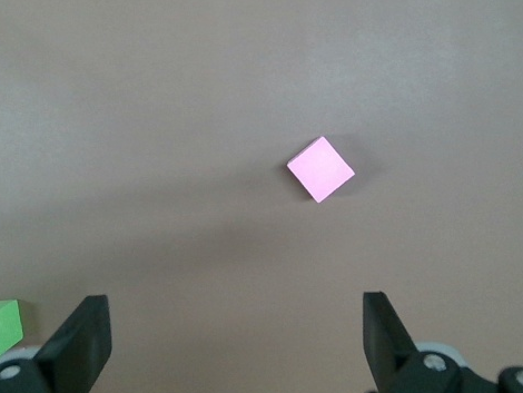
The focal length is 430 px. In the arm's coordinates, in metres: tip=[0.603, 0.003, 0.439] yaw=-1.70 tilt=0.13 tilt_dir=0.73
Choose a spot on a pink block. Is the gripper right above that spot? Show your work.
Pink block: pixel (322, 170)
Spot straight below the gripper: (286, 173)
Gap right in the image ≈ 0.048 m
Gap up in the image ≈ 0.010 m
Image right, in the arm's axes = (cos(yaw), sin(yaw)) = (cos(-1.70), sin(-1.70)) = (-0.129, -0.992)
Image up, in the arm's axes = (-sin(yaw), cos(yaw)) = (0.992, -0.129)
Move = gap right × image right + gap up × image up = 0.048 × (-0.129, -0.992) + 0.010 × (0.992, -0.129) = (0.004, -0.049) m
New position = tip + move = (0.603, 0.003) + (0.004, -0.049) = (0.607, -0.046) m
Length of the move = √(0.004² + (-0.049)²) = 0.049 m
Lined up (within 0.02 m)? 0.049 ≥ 0.02, so no
